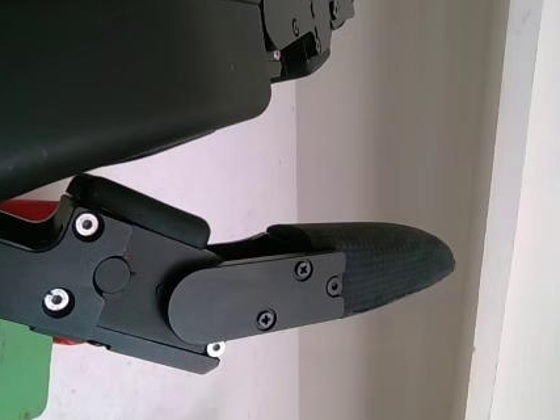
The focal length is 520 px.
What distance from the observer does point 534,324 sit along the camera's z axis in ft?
1.72

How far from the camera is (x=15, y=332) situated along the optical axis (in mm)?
122

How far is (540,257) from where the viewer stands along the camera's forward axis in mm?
503

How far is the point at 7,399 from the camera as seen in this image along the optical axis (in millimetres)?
121

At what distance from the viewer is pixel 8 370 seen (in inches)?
4.74

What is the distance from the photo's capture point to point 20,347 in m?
0.12
